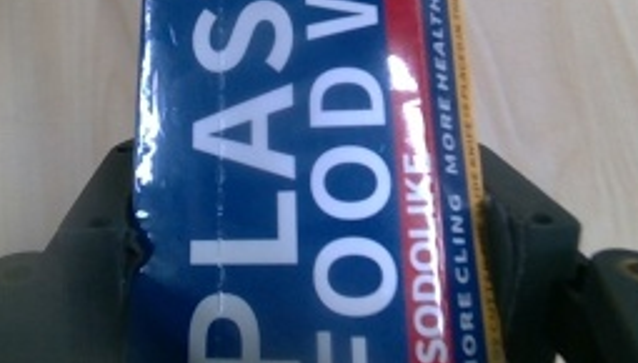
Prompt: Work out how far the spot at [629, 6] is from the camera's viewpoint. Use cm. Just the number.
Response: 25.6

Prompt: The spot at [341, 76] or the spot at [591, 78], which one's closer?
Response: spot at [341, 76]

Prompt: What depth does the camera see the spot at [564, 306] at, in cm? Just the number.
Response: 7.6

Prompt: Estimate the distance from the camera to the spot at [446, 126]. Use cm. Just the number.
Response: 7.2

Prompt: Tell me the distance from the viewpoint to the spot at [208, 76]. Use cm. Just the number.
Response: 7.1

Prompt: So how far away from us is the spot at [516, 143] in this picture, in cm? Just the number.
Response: 23.5

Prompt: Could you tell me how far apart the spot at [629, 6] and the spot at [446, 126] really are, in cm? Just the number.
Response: 23.1

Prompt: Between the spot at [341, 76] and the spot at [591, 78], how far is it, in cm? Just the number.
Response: 21.0

